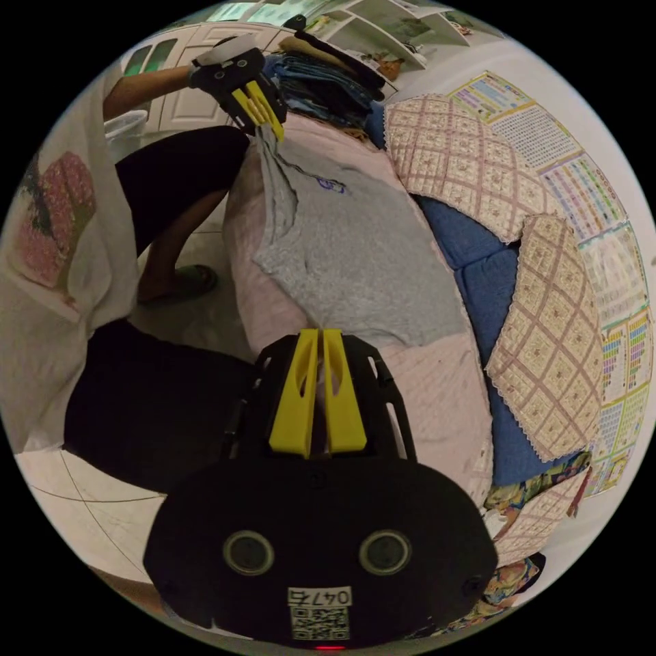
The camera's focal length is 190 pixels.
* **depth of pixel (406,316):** 39.0cm
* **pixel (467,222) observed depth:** 58.5cm
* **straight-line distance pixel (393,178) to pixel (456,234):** 36.8cm
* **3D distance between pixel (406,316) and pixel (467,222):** 60.5cm
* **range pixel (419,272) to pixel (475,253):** 42.9cm
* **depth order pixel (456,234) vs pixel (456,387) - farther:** Pixel (456,234)
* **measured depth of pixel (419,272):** 48.1cm
